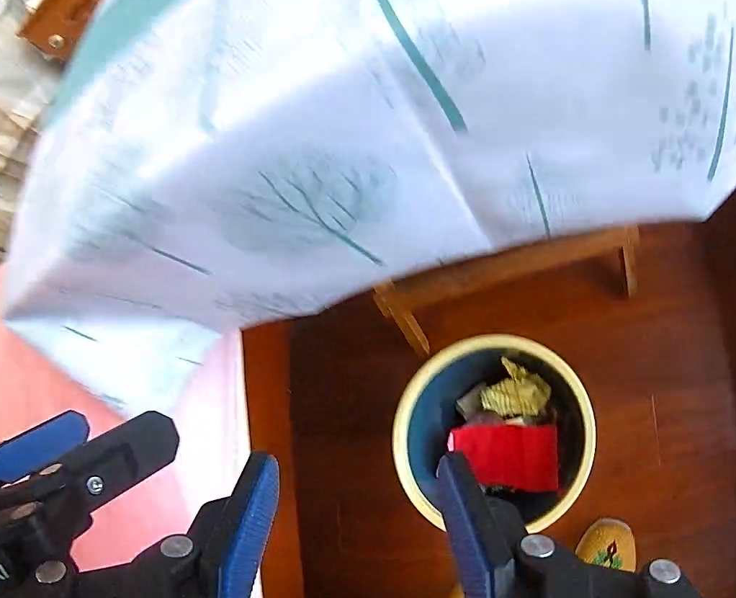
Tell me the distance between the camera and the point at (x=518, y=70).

147 millimeters.

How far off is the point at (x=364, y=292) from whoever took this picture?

859 millimeters.

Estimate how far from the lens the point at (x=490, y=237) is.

278 millimeters.

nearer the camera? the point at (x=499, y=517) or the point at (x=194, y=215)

The point at (x=499, y=517).

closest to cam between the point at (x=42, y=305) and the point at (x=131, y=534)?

The point at (x=42, y=305).

